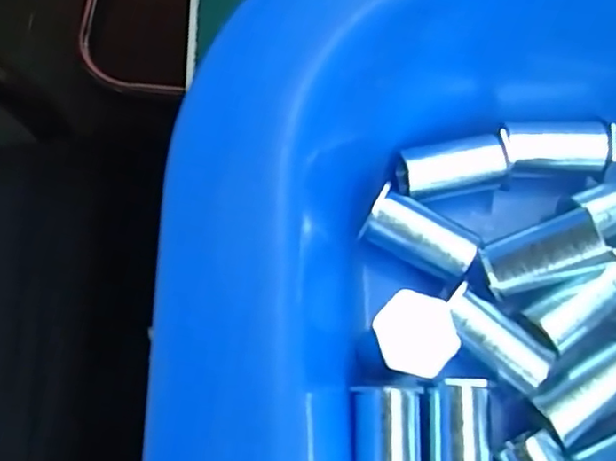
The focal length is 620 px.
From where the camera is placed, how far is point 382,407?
81 mm

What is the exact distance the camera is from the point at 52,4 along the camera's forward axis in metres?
1.170

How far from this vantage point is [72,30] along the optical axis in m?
1.185

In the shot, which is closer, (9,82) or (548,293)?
(548,293)

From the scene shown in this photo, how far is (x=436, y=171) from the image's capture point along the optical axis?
0.313ft

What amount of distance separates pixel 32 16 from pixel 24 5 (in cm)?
2.2

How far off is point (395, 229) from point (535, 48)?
1.39 inches

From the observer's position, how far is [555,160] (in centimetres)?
9.8

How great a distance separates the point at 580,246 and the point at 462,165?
21 millimetres

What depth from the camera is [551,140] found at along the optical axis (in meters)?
0.097

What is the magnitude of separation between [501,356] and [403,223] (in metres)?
0.023

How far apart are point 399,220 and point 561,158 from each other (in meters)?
0.029

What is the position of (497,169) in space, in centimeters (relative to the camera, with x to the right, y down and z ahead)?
(3.0, -0.9, 9.7)

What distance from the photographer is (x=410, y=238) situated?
0.090 metres

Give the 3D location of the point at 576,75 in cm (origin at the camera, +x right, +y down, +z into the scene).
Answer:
(4.3, -2.5, 10.0)

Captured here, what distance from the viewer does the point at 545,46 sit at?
0.095 m

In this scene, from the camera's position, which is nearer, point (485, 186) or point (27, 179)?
point (485, 186)

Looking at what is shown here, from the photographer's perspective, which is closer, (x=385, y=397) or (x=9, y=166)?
(x=385, y=397)

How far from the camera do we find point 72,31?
1186mm

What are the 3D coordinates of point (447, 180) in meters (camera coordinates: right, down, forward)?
(0.022, -0.008, 0.096)
